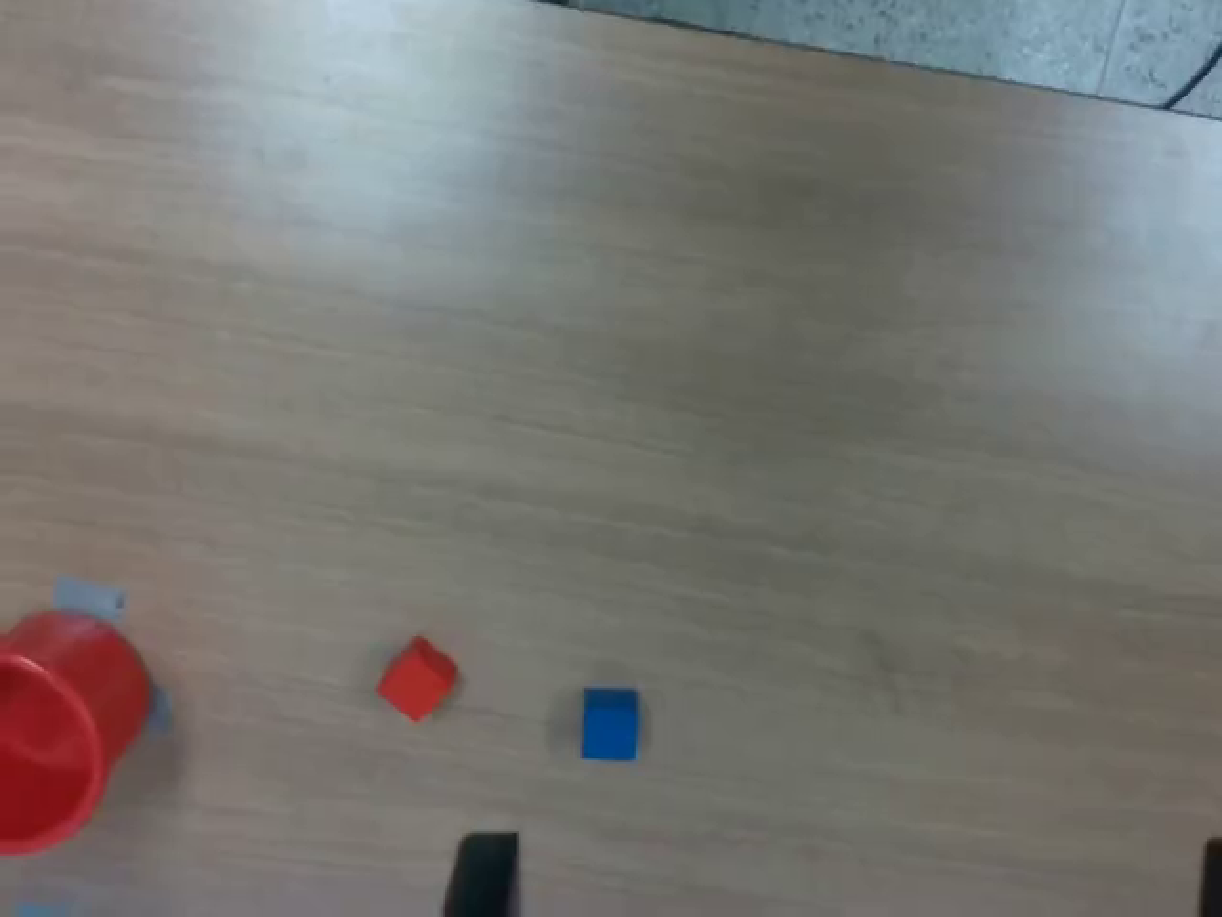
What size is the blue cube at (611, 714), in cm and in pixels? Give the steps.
True size ≈ 3.3 cm
Edges: (611, 688), (611, 759)
Apparent size = 759 − 688 = 71 px
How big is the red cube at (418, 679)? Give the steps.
True size ≈ 3.3 cm
Edges: (395, 707), (442, 652)
Apparent size = √((442 − 395)² + (707 − 652)²) = 72 px
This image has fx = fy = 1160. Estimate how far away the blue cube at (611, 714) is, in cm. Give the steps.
Depth = focal length × true size / apparent size = 1160 × 3.3 / 71 = 53.9 cm
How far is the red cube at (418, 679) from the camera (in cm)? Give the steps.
Depth = focal length × true size / apparent size = 1160 × 3.3 / 72 = 53.2 cm
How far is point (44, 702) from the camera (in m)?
0.56
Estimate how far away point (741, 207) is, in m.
0.52
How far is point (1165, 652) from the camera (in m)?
0.56
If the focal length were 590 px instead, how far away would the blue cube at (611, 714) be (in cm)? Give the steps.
Depth = focal length × true size / apparent size = 590 × 3.3 / 71 = 27.4 cm
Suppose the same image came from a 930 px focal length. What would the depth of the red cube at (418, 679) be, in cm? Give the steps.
Depth = focal length × true size / apparent size = 930 × 3.3 / 72 = 42.6 cm
